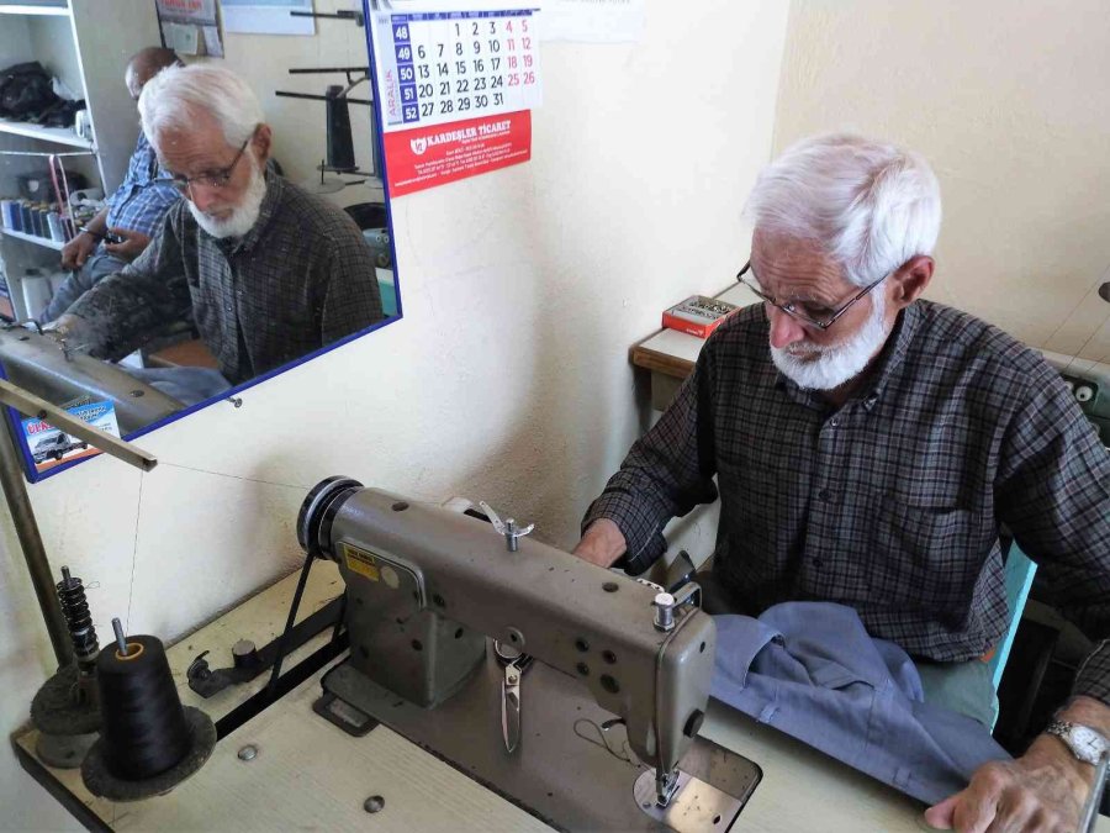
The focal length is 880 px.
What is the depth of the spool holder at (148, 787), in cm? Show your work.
Edge pixels: (82, 781), (216, 735)
Actual size ≈ 14.8 cm
Size in the image = √((216 - 82)² + (781 - 735)²) = 142 px
Depth = focal length × actual size / size in the image = 880 × 14.8 / 142 = 91.7 cm
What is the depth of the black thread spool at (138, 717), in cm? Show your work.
Edge pixels: (114, 641), (150, 779)
Actual size ≈ 14.3 cm
Size in the image = √((150 - 114)² + (779 - 641)²) = 143 px
Depth = focal length × actual size / size in the image = 880 × 14.3 / 143 = 88.0 cm
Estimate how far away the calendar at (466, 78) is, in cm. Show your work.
Edge pixels: (378, 70), (539, 70)
Actual size ≈ 22.9 cm
Size in the image = 539 - 378 = 161 px
Depth = focal length × actual size / size in the image = 880 × 22.9 / 161 = 125.2 cm
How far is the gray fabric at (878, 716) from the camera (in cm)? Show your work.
Edge pixels: (718, 615), (1005, 758)
Actual size ≈ 37.7 cm
Size in the image = √((1005 - 718)² + (758 - 615)²) = 321 px
Depth = focal length × actual size / size in the image = 880 × 37.7 / 321 = 103.4 cm
